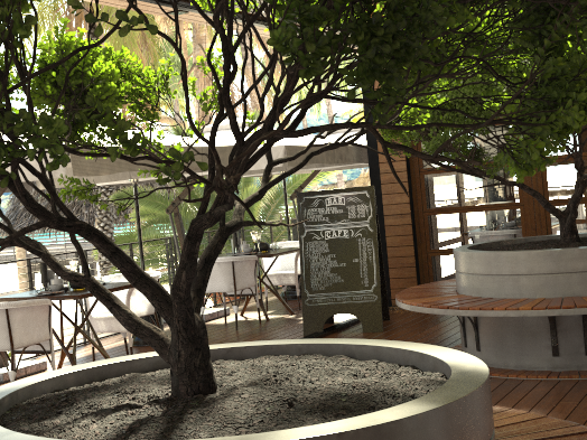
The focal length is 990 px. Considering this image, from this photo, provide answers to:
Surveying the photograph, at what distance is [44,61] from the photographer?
4.03 metres

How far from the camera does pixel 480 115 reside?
21.4ft

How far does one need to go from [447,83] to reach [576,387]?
335 cm

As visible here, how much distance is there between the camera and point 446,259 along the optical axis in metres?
11.1

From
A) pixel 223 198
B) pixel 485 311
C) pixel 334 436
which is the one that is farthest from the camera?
pixel 485 311

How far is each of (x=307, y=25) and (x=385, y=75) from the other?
0.20m

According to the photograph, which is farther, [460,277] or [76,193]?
[460,277]

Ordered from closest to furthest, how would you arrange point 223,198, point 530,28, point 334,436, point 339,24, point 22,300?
point 339,24 → point 334,436 → point 223,198 → point 530,28 → point 22,300

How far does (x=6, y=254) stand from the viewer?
42.9 metres

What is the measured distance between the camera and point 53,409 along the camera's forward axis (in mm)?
3041

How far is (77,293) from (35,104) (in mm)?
4143

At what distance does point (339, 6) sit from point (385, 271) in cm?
955

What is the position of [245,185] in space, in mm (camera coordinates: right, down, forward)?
(-859, -623, 17796)

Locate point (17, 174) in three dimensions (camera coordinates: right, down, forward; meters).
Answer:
(-0.75, -0.12, 2.63)

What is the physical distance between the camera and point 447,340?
8.74 meters

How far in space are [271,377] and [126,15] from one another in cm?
165

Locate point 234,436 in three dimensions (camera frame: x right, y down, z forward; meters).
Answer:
(-0.14, 0.52, 2.38)

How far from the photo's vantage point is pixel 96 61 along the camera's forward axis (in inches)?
158

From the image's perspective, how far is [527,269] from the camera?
7045 millimetres

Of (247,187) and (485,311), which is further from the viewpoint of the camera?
(247,187)

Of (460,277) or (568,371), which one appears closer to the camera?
(568,371)

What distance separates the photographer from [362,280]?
9.69 metres

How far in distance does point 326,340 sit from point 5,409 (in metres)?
1.23
